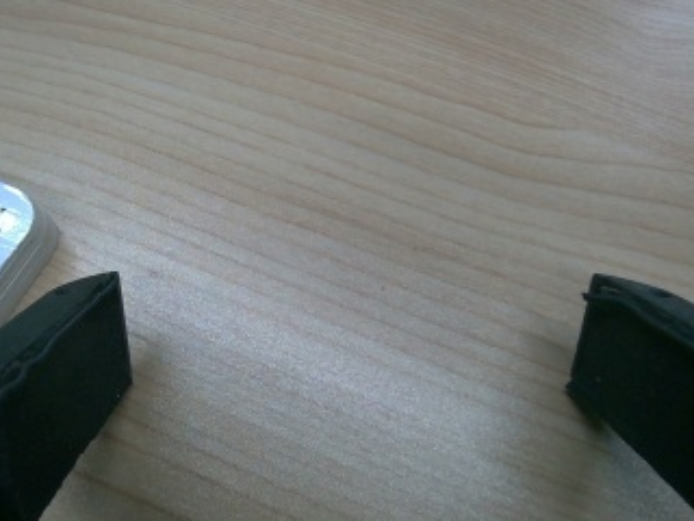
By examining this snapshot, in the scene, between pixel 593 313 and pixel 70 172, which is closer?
pixel 593 313

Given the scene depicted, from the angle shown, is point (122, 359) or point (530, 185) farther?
point (530, 185)

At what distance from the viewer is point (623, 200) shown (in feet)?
0.407

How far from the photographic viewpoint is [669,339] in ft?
0.230

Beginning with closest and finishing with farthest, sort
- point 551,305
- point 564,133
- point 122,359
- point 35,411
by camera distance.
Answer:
point 35,411, point 122,359, point 551,305, point 564,133

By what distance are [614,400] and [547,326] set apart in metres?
0.028

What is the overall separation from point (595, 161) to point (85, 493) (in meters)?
0.141

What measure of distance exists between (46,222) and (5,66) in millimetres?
65

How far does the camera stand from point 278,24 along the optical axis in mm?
146

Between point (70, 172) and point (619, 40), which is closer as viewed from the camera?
point (70, 172)

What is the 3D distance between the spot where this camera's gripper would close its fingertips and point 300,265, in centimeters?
1.3

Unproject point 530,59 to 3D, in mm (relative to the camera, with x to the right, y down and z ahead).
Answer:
(54, -60, 145)

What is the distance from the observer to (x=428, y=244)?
0.114 m

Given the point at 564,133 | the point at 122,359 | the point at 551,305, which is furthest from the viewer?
the point at 564,133

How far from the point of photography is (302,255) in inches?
4.35

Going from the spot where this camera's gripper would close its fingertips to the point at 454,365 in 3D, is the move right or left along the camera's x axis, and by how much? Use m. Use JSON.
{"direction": "right", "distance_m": 0.023}

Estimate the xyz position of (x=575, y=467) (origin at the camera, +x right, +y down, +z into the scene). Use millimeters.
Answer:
(44, 40, 94)

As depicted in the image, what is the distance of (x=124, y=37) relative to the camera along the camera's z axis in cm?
13.9

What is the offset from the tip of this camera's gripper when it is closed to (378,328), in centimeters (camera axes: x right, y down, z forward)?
(0.8, 0.6, -0.9)

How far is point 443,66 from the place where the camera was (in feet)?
0.466

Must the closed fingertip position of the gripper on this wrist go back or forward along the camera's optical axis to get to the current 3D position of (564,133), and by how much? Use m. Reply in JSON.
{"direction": "forward", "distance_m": 0.020}

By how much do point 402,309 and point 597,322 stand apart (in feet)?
0.125

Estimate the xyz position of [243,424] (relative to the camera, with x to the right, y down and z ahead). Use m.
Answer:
(-0.021, 0.033, 0.093)

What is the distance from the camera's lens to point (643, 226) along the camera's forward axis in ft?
0.397

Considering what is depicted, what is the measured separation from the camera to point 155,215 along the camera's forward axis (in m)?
0.112

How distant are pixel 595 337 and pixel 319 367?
0.168ft

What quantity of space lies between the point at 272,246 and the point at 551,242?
6.7 centimetres
